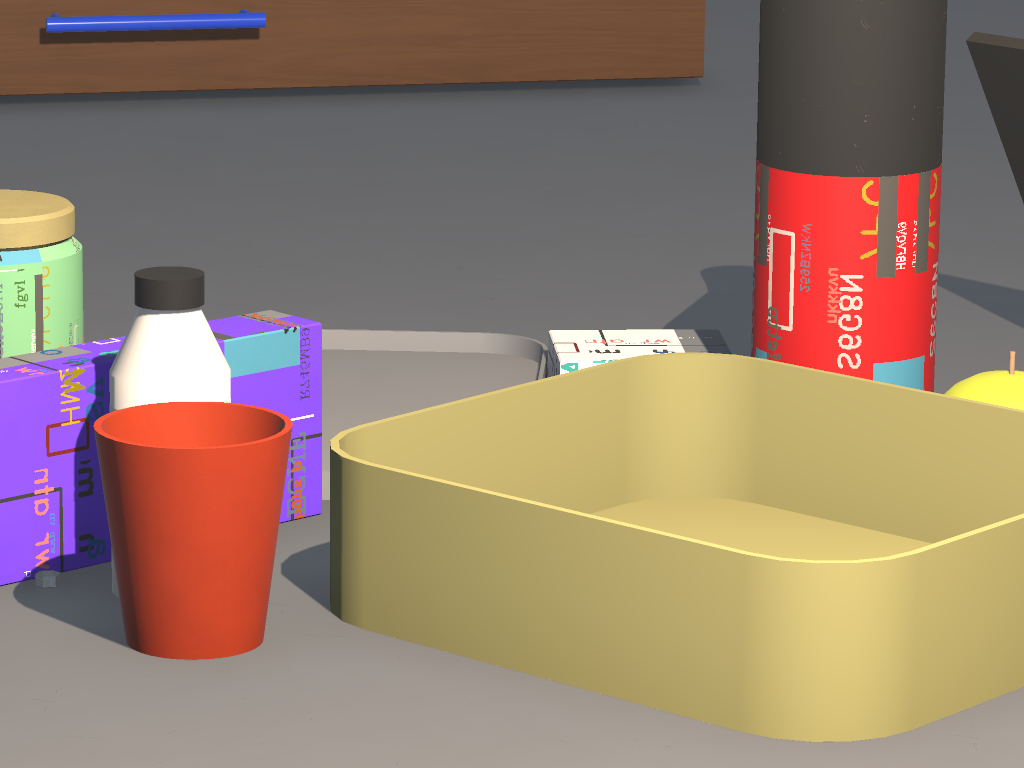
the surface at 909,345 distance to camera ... 196 cm
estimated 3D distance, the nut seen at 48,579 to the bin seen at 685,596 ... 32 cm
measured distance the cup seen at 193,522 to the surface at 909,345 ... 43 cm
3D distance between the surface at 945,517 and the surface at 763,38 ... 25 cm
